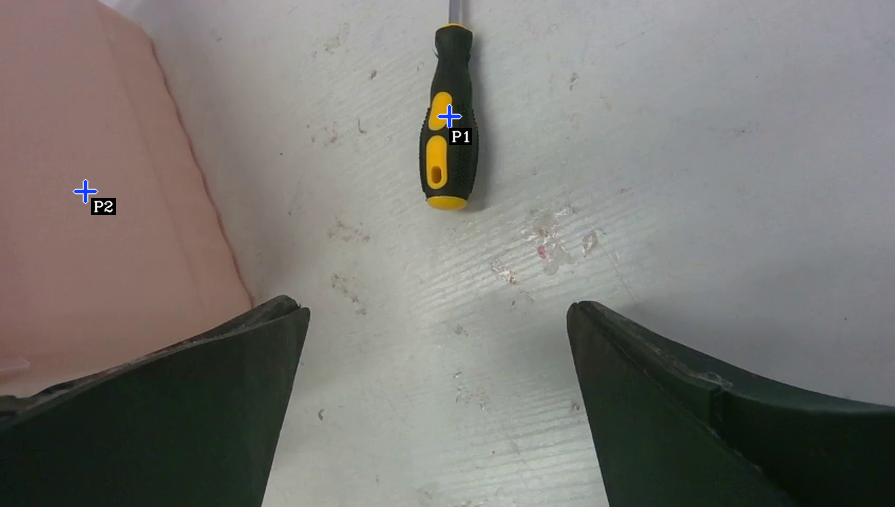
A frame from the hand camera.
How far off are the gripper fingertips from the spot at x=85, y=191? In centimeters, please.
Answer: roughly 17cm
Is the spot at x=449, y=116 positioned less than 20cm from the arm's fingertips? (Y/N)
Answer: Y
